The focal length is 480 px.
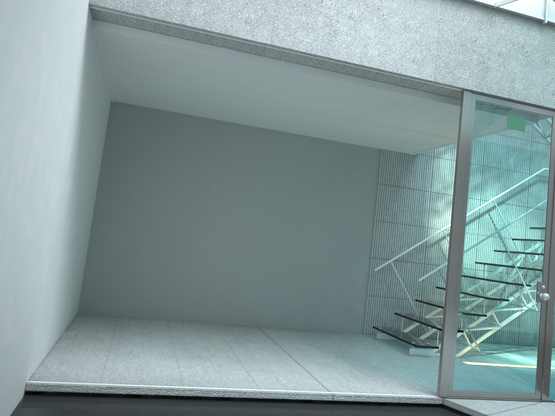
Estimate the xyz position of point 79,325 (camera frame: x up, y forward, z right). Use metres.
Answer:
(-0.96, 3.95, -1.60)

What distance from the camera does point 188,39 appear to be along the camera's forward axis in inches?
117

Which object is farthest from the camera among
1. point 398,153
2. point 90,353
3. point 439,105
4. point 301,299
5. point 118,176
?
point 398,153

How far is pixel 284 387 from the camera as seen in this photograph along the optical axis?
2967mm

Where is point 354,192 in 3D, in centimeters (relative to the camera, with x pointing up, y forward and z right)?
(17, 520, 82)

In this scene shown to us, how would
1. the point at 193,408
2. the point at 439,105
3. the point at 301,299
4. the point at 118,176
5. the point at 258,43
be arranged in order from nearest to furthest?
the point at 193,408, the point at 258,43, the point at 439,105, the point at 118,176, the point at 301,299

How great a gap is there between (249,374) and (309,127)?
2454mm

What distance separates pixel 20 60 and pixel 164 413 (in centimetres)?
180

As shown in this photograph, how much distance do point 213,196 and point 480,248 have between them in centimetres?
254

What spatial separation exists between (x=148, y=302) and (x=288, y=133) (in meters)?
2.18

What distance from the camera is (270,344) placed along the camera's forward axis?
412 cm

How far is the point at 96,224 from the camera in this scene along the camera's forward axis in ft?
14.7

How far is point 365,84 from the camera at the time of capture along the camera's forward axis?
3.29m

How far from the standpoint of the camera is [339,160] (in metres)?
5.16

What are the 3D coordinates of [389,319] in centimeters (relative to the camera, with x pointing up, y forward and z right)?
(-120, 525, 121)

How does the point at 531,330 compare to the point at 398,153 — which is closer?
the point at 531,330

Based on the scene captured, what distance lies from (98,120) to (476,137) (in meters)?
2.87

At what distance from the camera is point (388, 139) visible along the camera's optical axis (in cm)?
479

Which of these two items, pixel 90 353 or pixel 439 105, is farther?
pixel 439 105

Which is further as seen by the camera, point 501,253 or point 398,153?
point 398,153

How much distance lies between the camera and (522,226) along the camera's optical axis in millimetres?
3377

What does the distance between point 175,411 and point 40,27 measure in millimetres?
1911

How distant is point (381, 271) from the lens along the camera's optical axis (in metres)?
5.24
